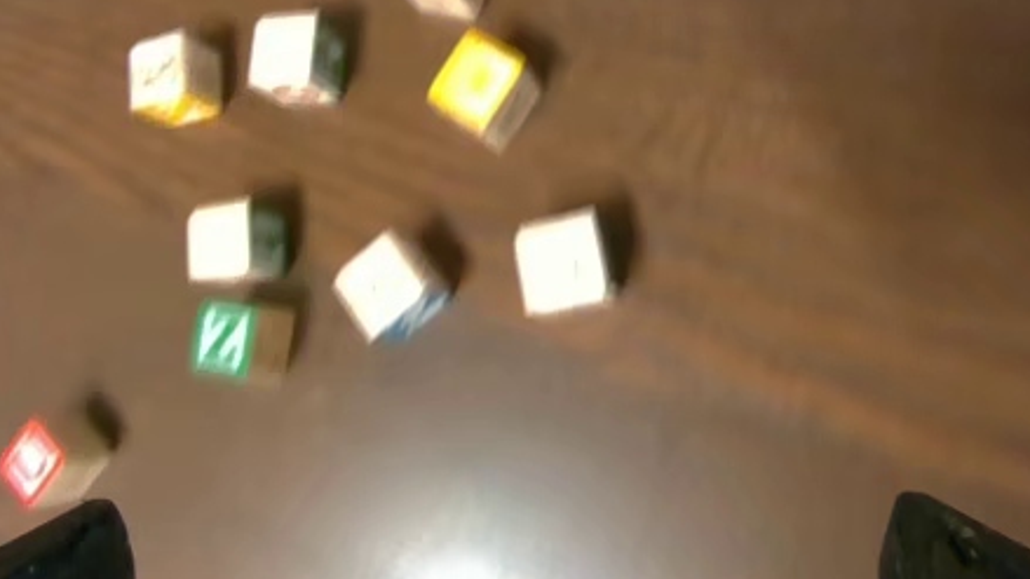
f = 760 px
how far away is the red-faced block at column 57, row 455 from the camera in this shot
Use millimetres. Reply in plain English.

Relative to the camera, the red-faced block at column 57, row 455 sits at a depth of 346 millimetres.

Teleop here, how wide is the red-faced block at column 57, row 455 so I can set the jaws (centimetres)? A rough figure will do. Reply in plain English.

The red-faced block at column 57, row 455 measures 4 centimetres across.

